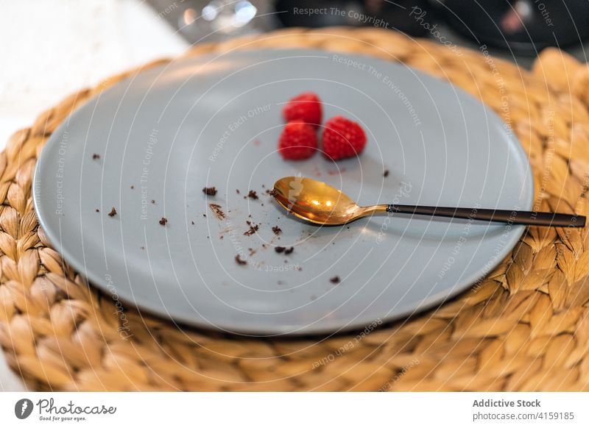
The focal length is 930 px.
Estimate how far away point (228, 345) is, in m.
0.41
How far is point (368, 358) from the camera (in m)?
0.40
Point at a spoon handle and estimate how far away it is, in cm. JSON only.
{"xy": [495, 215], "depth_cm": 42.7}
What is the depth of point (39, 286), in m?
0.42
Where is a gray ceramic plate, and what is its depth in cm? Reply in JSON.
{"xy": [244, 157], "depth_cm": 48.6}
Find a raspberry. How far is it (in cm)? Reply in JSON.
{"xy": [342, 138], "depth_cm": 47.9}
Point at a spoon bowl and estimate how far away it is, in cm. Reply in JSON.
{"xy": [314, 201], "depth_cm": 44.9}
